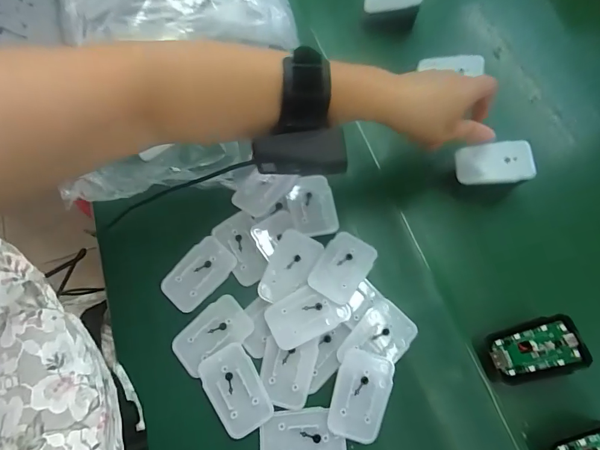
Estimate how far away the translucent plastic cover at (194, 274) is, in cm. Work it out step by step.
Opposite edges: (171, 301), (225, 247)
Real span ~ 7.3 cm
Span in the image = sqrt((225 - 171)**2 + (301 - 247)**2) = 76 px
Focal length ~ 370 px
Depth = focal length * real span / span in the image = 370 * 7.3 / 76 = 35.5 cm
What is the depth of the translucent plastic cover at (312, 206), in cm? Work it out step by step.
Opposite edges: (304, 177), (317, 236)
Real span ~ 6.1 cm
Span in the image = sqrt((317 - 304)**2 + (236 - 177)**2) = 60 px
Depth = focal length * real span / span in the image = 370 * 6.1 / 60 = 37.6 cm
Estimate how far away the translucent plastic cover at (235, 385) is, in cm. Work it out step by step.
Opposite edges: (215, 352), (257, 428)
Real span ~ 7.4 cm
Span in the image = sqrt((257 - 215)**2 + (428 - 352)**2) = 87 px
Depth = focal length * real span / span in the image = 370 * 7.4 / 87 = 31.5 cm
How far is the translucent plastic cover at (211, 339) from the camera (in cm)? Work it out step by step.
Opposite edges: (180, 361), (244, 310)
Real span ~ 7.4 cm
Span in the image = sqrt((244 - 180)**2 + (361 - 310)**2) = 82 px
Depth = focal length * real span / span in the image = 370 * 7.4 / 82 = 33.4 cm
